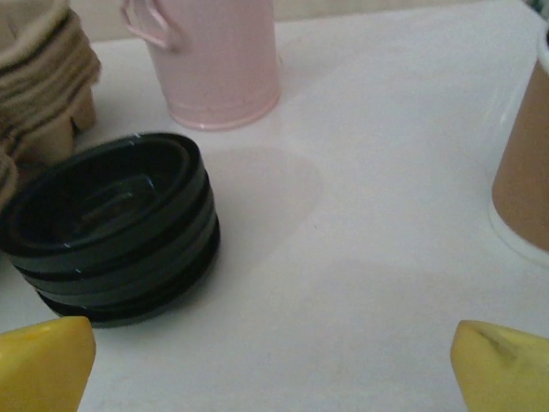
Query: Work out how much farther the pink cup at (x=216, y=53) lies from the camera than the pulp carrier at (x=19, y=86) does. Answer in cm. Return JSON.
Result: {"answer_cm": 3.2}
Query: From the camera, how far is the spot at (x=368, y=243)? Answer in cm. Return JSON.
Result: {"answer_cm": 19.1}
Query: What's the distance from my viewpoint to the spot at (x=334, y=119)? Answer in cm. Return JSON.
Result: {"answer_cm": 26.1}
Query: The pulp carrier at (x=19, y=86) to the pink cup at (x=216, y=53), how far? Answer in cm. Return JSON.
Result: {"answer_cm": 10.8}
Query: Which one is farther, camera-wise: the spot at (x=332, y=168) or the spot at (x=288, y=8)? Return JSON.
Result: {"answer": "spot at (x=288, y=8)"}
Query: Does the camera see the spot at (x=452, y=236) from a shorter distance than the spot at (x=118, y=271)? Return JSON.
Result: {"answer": false}
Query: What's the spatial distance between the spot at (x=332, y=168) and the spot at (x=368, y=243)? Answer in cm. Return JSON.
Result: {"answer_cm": 5.8}
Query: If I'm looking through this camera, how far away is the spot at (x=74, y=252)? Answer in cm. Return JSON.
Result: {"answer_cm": 12.6}
